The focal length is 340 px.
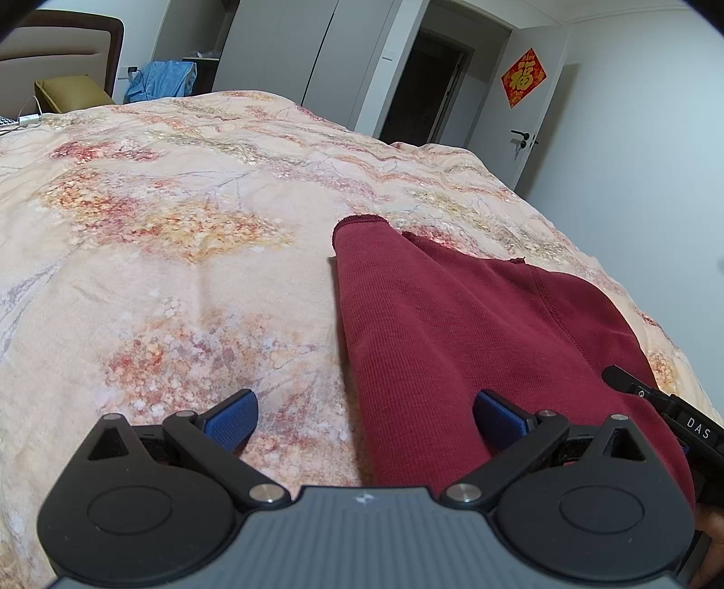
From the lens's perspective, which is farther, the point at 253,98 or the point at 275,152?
the point at 253,98

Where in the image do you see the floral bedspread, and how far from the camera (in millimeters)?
(181, 227), 232 millimeters

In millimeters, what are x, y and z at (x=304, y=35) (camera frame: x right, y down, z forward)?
(-489, -2260, 1988)

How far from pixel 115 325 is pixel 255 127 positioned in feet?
2.839

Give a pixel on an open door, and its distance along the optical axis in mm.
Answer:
(525,91), 1873 mm

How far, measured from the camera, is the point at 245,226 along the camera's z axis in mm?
265

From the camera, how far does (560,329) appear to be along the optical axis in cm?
23.2

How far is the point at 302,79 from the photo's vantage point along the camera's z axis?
87.42 inches

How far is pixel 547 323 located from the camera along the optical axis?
0.774 ft

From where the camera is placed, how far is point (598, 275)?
0.533 meters

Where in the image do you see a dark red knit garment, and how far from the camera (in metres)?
(453, 317), 0.166 metres

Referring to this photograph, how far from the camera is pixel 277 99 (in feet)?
4.267

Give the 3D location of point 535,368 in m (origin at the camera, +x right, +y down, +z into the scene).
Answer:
(0.093, 0.029, 0.164)

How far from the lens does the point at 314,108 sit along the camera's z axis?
2381 mm

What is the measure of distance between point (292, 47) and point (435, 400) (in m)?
2.990

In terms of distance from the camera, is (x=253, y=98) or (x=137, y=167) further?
(x=253, y=98)

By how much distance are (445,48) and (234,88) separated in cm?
284.1

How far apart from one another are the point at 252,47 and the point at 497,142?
7.039 feet

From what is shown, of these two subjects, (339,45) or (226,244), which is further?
(339,45)

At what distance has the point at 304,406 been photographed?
145 mm
